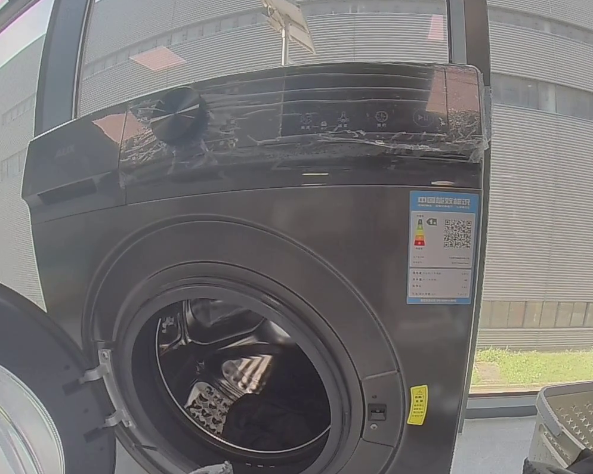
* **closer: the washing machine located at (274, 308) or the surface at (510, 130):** The washing machine located at (274, 308).
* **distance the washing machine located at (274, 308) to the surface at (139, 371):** 247 mm.
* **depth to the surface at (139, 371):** 407 mm.
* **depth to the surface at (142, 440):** 411 mm.
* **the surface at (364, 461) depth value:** 315 mm.
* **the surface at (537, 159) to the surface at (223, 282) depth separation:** 398 mm.
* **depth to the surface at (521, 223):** 768 mm.
